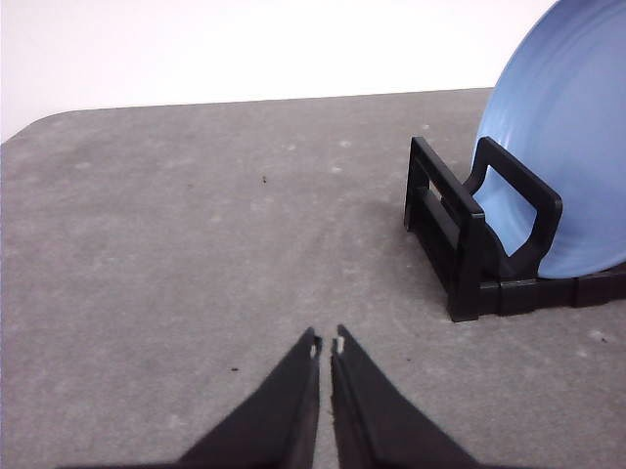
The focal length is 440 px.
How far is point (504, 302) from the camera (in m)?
0.283
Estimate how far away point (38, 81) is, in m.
0.669
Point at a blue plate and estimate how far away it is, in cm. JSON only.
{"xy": [555, 111], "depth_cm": 33.2}
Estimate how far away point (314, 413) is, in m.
0.100
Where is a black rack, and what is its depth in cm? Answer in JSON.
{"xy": [485, 280], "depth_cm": 28.4}
